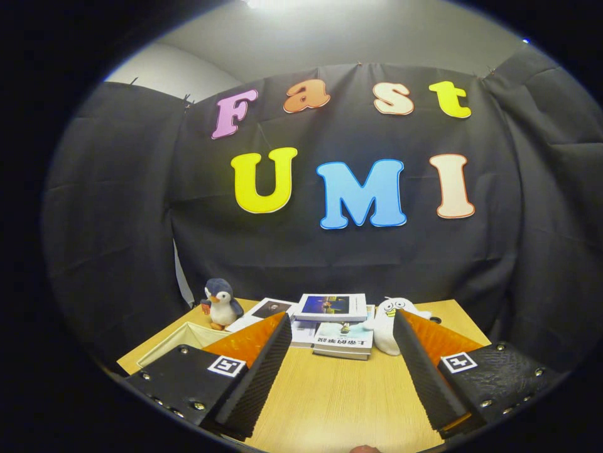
Find which of the surface at <451, 256> and the surface at <411, 361> lies farther from the camera. Tell me briefly.
Answer:
My answer is the surface at <451, 256>.
Depth estimate for the penguin toy @ <222, 304>, please. Tell me briefly.
Answer:
Roughly 25.8 inches.
What's the range from the camera to the surface at <379, 106>? Tell me briefly.
Answer:
Estimated at 28.9 inches.
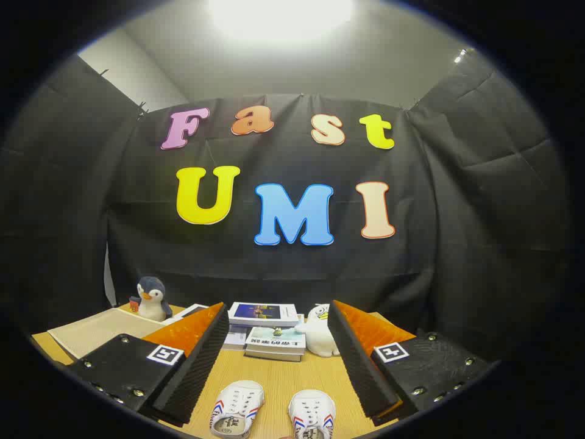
Find which of the surface at <304, 111> and the light wooden table @ <278, 375> lies farther from the camera. Tell me briefly.
Answer:
My answer is the surface at <304, 111>.
Depth estimate for the surface at <230, 340>, please. Tell me briefly.
Answer:
Roughly 19.3 inches.
What's the range from the camera to the surface at <202, 111>? Tell me briefly.
Answer:
Estimated at 38.2 inches.
